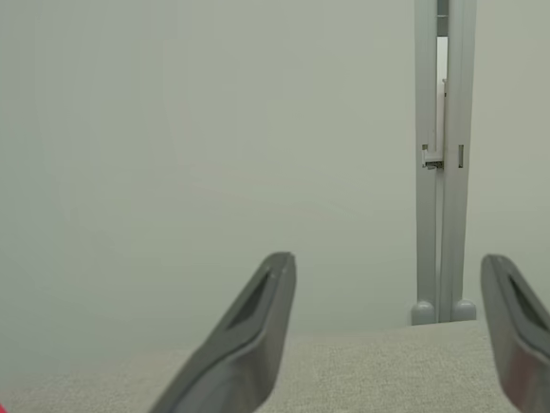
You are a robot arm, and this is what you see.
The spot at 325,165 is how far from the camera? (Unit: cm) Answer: Approximately 70.0 cm.
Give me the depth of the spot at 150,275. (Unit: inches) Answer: Approximately 30.2 in.
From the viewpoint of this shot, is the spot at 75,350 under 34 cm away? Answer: No.
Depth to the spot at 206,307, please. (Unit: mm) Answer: Approximately 775 mm.
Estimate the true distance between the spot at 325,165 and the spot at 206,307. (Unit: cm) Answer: Approximately 30.0 cm.
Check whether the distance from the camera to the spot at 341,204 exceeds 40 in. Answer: No.
